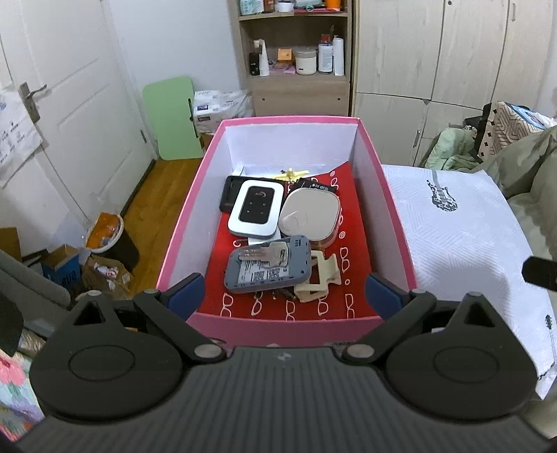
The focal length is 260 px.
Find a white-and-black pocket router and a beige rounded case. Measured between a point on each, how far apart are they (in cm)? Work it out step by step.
White-and-black pocket router: pixel (256, 208), depth: about 32.6 cm
Beige rounded case: pixel (309, 214), depth: about 32.0 cm
Difference across the image: about 6.8 cm
Depth difference = 32.6 - 32.0 = 0.6 cm
Distance = sqrt(difference across the image^2 + depth difference^2) = sqrt(6.8^2 + 0.6^2) = 6.8 cm
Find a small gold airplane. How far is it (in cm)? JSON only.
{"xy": [290, 173], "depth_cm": 37.8}
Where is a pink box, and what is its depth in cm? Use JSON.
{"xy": [389, 206], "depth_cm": 24.1}
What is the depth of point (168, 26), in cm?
110.2
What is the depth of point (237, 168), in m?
0.416
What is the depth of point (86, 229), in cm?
105.7
